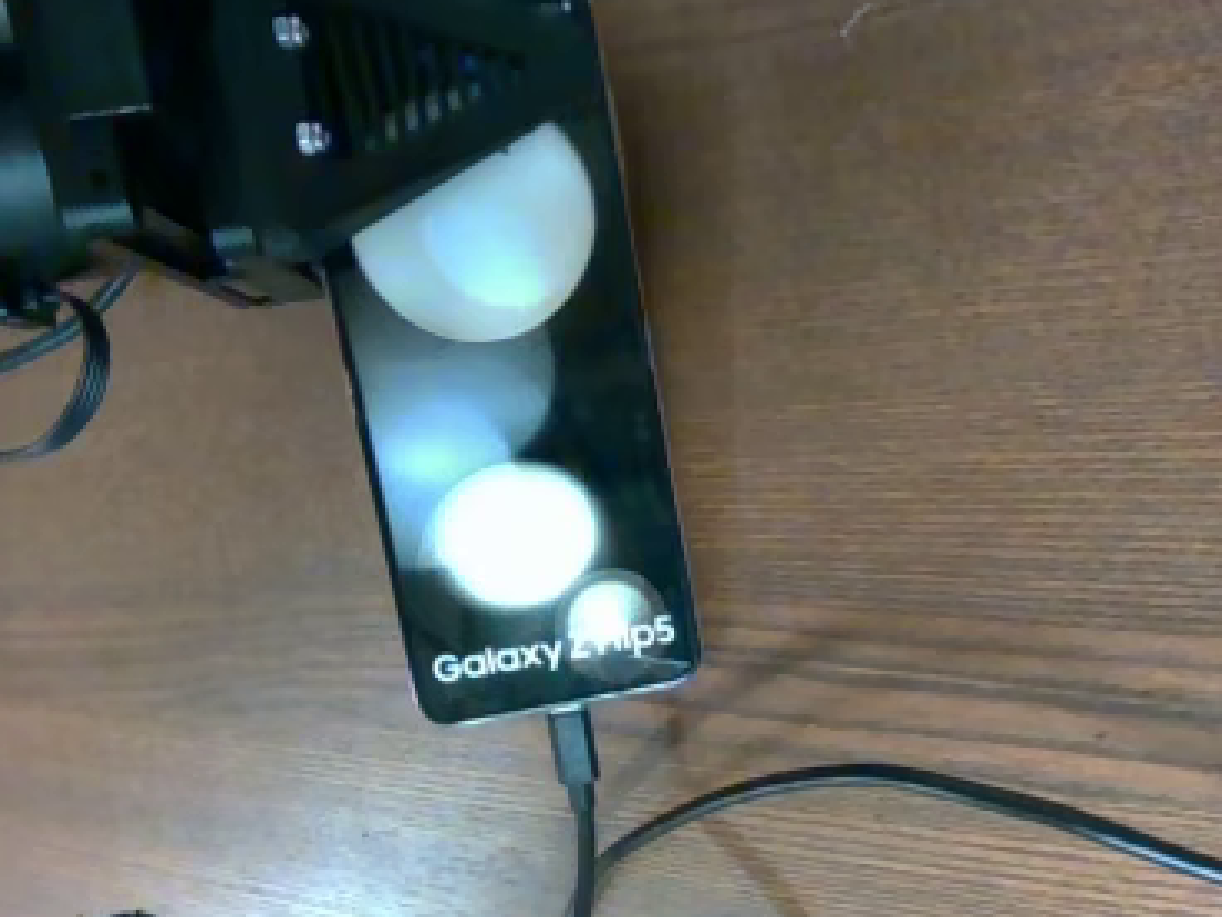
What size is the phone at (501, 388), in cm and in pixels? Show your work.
True size: about 12.3 cm
Endpoints: (466, 175), (555, 705)
Size in pixels = sqrt((555 - 466)^2 + (705 - 175)^2) = 537 px
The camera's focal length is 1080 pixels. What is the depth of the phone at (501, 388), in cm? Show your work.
Distance from the camera = focal length * true size / size in pixels = 1080 * 12.3 / 537 = 24.7 cm
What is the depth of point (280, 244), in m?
0.218
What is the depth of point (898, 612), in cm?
24.9
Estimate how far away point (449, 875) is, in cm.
32.3
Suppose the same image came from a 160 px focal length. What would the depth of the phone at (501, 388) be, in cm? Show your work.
Distance from the camera = focal length * true size / size in pixels = 160 * 12.3 / 537 = 3.7 cm
